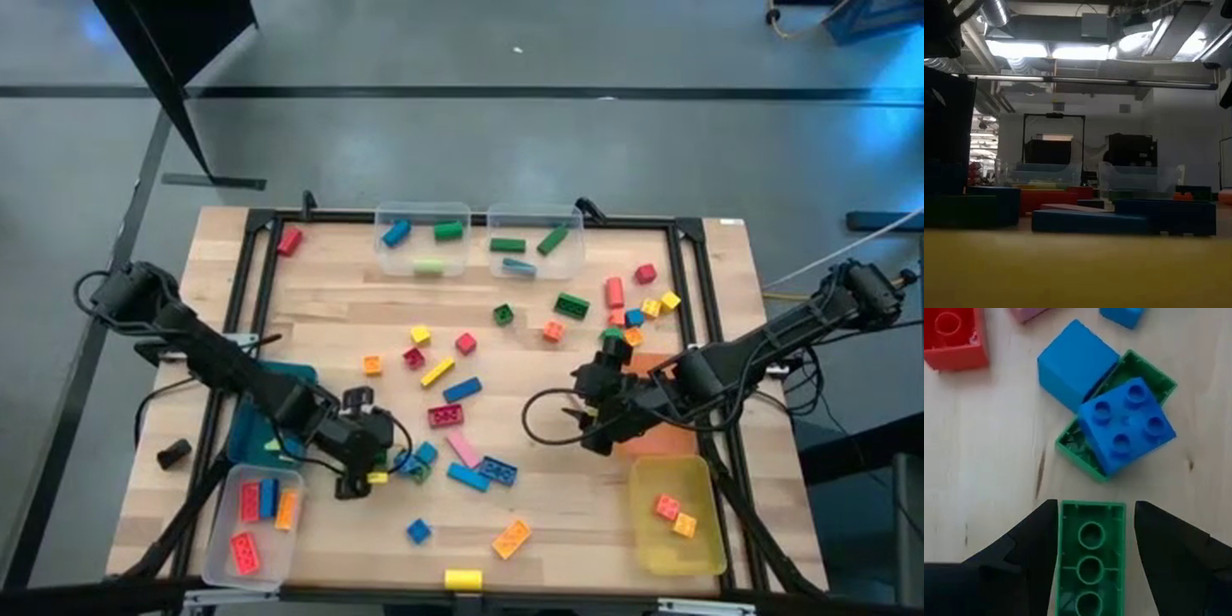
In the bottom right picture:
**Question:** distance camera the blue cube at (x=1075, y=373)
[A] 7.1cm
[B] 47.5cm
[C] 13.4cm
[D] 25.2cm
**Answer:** C

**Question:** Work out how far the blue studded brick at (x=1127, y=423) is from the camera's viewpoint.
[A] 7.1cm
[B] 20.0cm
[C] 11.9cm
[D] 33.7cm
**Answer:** C

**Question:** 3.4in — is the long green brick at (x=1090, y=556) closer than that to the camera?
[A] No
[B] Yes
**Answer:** A

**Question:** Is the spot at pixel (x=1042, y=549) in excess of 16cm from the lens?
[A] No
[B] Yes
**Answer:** A

